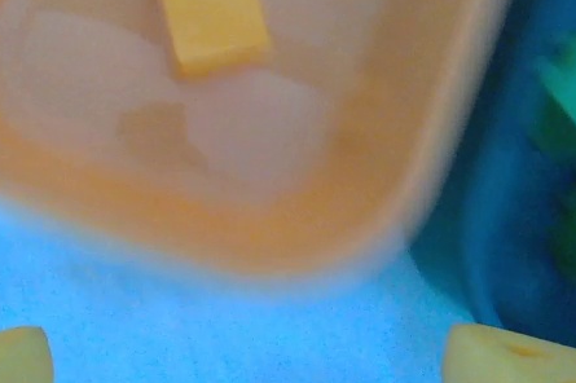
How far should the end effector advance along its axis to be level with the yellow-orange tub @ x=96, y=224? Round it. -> 8cm
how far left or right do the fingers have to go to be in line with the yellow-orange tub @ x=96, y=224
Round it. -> 5cm to the left
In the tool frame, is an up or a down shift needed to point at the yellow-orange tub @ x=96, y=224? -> down
